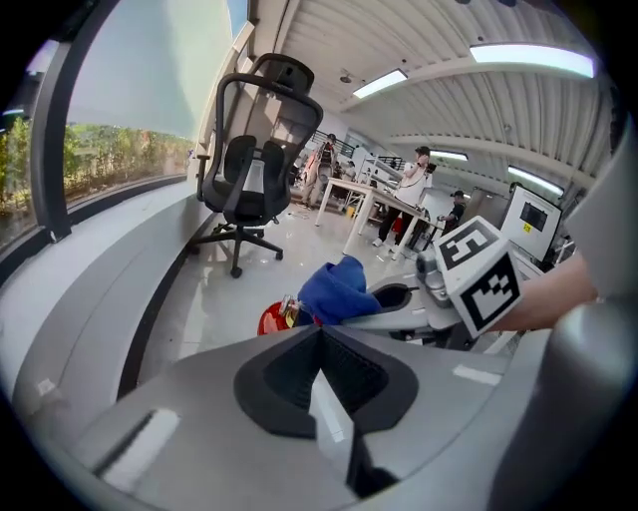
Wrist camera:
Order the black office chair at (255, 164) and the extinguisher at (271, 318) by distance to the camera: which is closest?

I'd say the extinguisher.

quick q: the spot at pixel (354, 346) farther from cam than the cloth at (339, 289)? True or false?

False

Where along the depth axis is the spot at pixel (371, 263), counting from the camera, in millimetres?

1655 mm or so.

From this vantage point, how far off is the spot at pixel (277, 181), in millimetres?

Somewhere near 793 mm.

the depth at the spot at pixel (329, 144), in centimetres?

The depth is 279.2 cm.

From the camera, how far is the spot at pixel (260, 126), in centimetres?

Somewhere near 57.5 cm.

